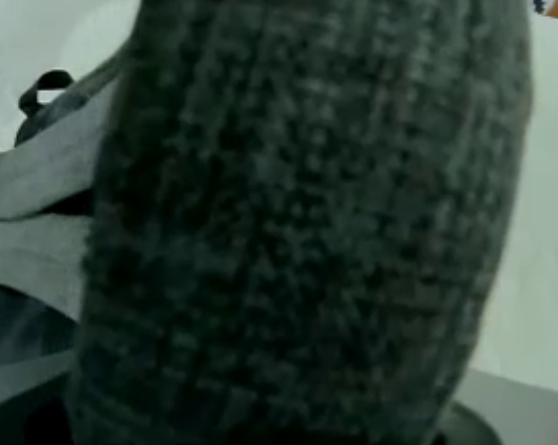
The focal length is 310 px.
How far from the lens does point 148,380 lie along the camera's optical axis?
0.067 m

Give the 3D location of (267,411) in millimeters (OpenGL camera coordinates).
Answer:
(-2, -45, -68)

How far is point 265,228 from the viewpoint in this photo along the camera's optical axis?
2.46 inches

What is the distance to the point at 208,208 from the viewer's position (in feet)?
0.203

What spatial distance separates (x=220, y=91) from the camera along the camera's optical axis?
2.29 inches

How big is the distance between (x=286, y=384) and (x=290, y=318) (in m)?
0.016

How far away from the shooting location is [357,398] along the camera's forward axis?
0.067 meters

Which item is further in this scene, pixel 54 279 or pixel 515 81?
pixel 54 279

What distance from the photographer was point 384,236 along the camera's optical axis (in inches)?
2.45

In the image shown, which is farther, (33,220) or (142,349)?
(33,220)

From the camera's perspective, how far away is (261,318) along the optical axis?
0.065 metres

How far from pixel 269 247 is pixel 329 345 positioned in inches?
1.00

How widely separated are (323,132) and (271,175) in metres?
0.013

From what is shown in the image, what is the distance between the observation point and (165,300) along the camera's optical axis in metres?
0.065

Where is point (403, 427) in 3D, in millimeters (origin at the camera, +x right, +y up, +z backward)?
(31, -50, -68)

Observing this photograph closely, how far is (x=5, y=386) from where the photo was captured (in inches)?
2.53

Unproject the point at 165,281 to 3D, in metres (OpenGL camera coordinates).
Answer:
(-0.025, -0.013, -0.064)

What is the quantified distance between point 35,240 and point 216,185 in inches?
11.26

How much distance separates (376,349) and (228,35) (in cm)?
7.4

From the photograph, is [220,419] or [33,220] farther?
[33,220]

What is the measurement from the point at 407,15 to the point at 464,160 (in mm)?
33
